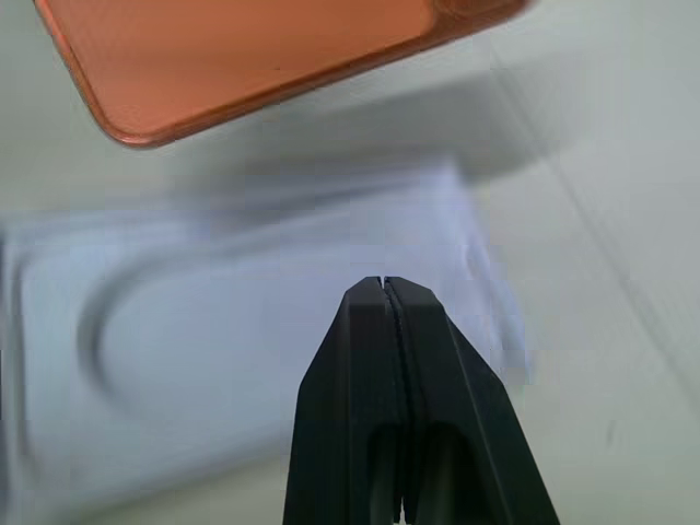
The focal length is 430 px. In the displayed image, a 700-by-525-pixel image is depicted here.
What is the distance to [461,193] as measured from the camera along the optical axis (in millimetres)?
224

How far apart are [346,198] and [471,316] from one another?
80 millimetres

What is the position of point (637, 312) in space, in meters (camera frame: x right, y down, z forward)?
(0.147, 0.025, 0.215)

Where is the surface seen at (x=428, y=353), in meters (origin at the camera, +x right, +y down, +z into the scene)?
(0.013, 0.014, 0.066)

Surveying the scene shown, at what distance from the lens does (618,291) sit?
0.22 metres

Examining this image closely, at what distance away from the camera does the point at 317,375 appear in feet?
0.23

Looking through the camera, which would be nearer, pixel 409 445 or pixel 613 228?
pixel 409 445

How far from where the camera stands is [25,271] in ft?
0.53

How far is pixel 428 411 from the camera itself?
5.9 centimetres

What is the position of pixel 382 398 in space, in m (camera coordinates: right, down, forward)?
(0.005, 0.019, 0.060)

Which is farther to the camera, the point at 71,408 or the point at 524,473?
the point at 71,408

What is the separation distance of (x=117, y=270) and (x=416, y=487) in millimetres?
149

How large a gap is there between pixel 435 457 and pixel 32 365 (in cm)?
15.2

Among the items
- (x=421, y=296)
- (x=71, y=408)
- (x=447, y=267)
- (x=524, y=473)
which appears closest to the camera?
(x=524, y=473)

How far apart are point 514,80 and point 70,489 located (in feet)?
1.00

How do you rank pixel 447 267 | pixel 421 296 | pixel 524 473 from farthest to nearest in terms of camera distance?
pixel 447 267
pixel 421 296
pixel 524 473

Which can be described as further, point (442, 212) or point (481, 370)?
point (442, 212)

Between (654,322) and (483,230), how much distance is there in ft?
0.32

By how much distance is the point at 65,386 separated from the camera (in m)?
0.15

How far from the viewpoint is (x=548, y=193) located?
0.24 m

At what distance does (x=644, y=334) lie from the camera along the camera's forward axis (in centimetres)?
21.0

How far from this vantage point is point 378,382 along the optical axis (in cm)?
6.3

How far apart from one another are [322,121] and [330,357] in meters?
0.18
